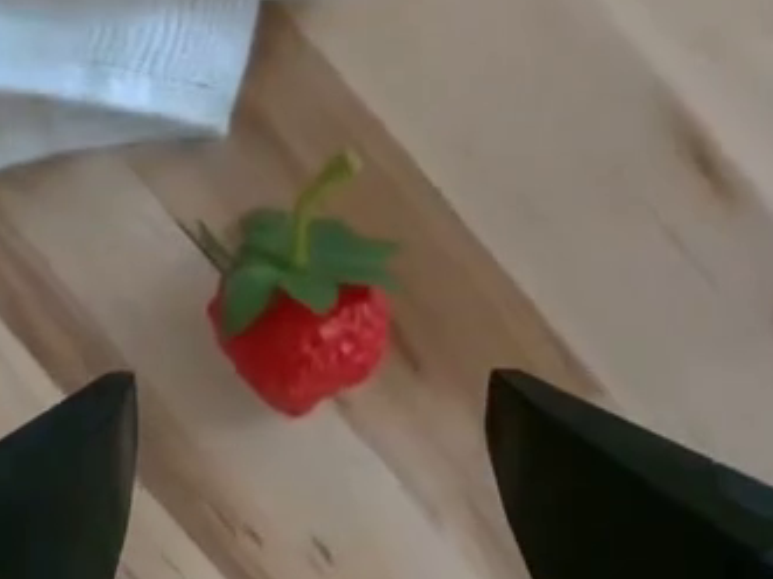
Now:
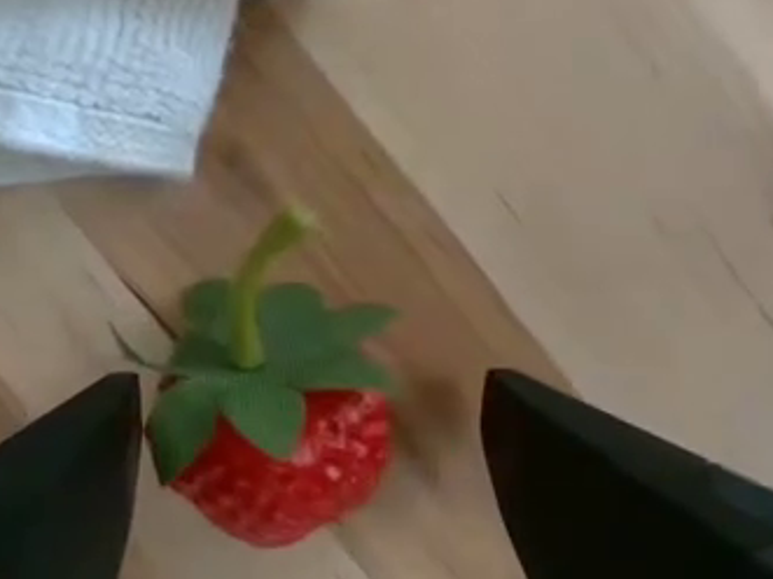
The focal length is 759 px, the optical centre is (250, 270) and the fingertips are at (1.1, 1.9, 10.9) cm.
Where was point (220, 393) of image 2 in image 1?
[275, 280]
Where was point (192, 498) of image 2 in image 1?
[239, 364]
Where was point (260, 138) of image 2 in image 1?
[276, 106]
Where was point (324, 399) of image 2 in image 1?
[349, 292]
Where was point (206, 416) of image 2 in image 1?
[262, 295]
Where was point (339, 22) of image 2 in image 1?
[333, 17]
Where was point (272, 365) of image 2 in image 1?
[311, 267]
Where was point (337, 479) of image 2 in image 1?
[351, 354]
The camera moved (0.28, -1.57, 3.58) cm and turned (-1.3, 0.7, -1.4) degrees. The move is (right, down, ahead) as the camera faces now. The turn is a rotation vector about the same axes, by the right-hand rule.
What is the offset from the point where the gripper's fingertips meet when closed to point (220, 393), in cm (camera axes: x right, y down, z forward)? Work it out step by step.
Match in image 1: (275, 280)
Lens distortion: small
With the camera's turn undone = (275, 280) rotated by (1.3, -0.7, 1.4) degrees = (266, 263)
Disparity in y = 263 - 393 = -130 px
Pixels from centre = 263 - 270 = -7 px
Depth = (focal length * move down - pixels from centre * move ahead) / disparity = (759 * (-1.57) - (-7) * 3.58) / (-130) = (-1191.63 - (-25.06)) / (-130) = -1166.57 / (-130) = 9.0 cm
Right of the camera = (x - centre x) * depth / focal length = (220 - 250) * 9.0 / 759 = -0.4 cm
Down from the camera = (y - centre y) * depth / focal length = (393 - 270) * 9.0 / 759 = 1.5 cm
Offset = (right, down, depth) - fingertips = (-0.4, 1.5, 9.0) - (1.1, 1.9, 10.9) = (-1.5, -0.4, -1.9) cm
Would the fingertips close on that exact spot? maybe
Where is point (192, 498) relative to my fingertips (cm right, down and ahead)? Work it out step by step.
Match in image 1: (239, 364)
Lens distortion: small
With the camera's turn undone = (239, 364) rotated by (1.3, -0.7, 1.4) degrees = (228, 346)
Disparity in y = 346 - 498 = -152 px
Pixels from centre = 346 - 270 = 76 px
Depth = (focal length * move down - pixels from centre * move ahead) / disparity = (759 * (-1.57) - 76 * 3.58) / (-152) = (-1191.63 - 272.08) / (-152) = -1463.71 / (-152) = 9.6 cm
Right of the camera = (x - centre x) * depth / focal length = (192 - 250) * 9.6 / 759 = -0.7 cm
Down from the camera = (y - centre y) * depth / focal length = (498 - 270) * 9.6 / 759 = 2.9 cm
Offset = (right, down, depth) - fingertips = (-0.7, 2.9, 9.6) - (1.1, 1.9, 10.9) = (-1.8, 1.0, -1.3) cm
Would the fingertips close on that exact spot? yes
